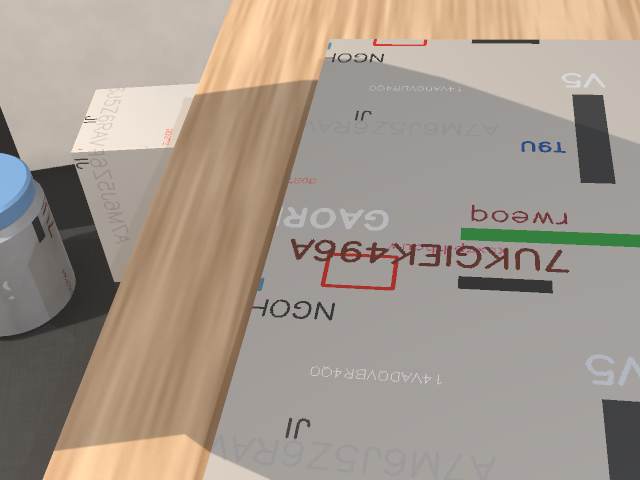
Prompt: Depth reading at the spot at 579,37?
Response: Approx. 14.0 inches

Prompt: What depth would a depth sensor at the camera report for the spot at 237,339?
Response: Approx. 9.8 inches

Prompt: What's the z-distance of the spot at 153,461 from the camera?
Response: Approx. 8.7 inches

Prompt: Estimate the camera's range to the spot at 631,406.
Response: Approx. 8.2 inches

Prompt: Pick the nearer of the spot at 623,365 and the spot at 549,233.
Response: The spot at 623,365

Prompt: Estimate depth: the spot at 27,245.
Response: Approx. 22.1 inches

